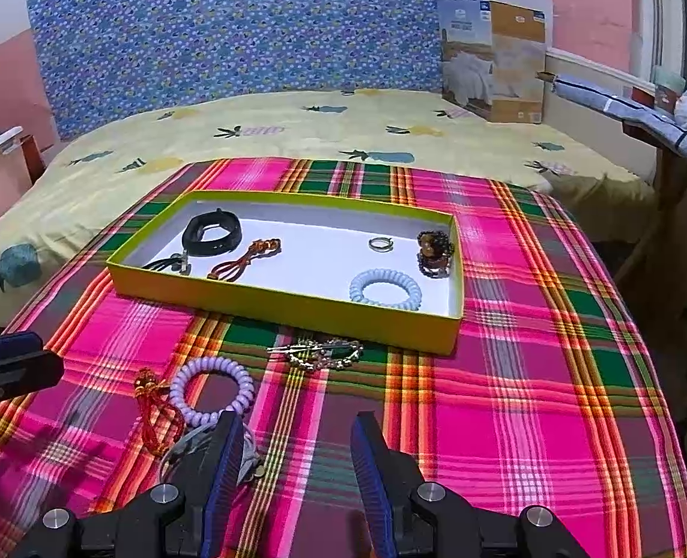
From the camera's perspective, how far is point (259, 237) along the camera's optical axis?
350mm

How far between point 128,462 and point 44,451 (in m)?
0.066

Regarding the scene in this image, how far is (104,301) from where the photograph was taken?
0.270 meters

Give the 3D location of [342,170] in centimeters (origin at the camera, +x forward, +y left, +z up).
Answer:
(50.0, -0.1, 15.0)

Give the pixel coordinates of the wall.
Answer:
[590,5]

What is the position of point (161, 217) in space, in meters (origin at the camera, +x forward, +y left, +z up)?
(0.335, 0.178, 0.066)

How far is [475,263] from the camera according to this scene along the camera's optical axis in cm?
33.1

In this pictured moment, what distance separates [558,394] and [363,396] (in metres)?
0.138

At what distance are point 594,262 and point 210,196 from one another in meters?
0.432

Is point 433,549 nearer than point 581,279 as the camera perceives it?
Yes

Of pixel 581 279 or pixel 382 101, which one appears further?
pixel 382 101

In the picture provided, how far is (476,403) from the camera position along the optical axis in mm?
208

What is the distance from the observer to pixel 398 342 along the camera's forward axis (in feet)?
0.772

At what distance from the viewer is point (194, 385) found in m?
0.209

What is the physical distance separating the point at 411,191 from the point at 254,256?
23.1 cm

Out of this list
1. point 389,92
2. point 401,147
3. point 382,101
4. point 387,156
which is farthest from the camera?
point 389,92

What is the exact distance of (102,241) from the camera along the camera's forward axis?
1.163 feet

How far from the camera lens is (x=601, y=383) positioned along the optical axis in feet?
0.724
